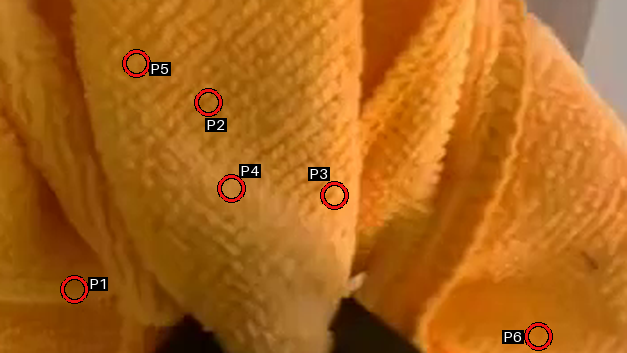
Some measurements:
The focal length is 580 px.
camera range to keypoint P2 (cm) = 7
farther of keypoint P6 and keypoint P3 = keypoint P6
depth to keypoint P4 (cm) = 7
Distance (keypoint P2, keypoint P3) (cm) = 2
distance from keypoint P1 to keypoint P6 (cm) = 8
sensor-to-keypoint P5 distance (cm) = 7
